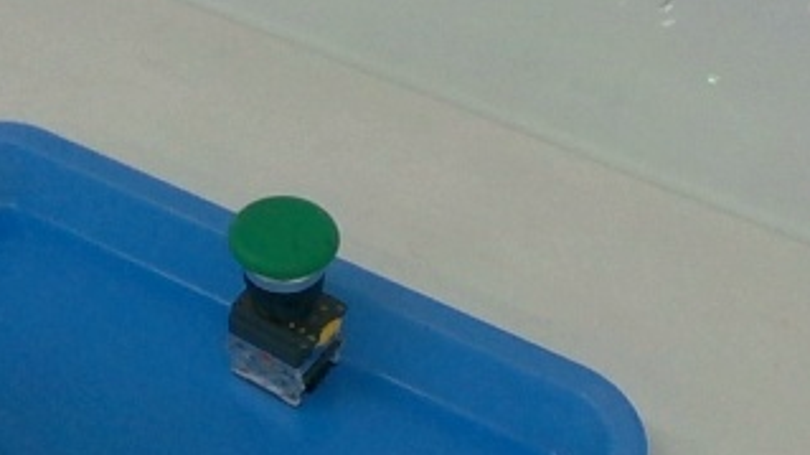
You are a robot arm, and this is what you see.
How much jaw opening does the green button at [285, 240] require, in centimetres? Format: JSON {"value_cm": 3.7}
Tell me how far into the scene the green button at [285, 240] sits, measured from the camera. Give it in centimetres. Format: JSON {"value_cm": 34.5}
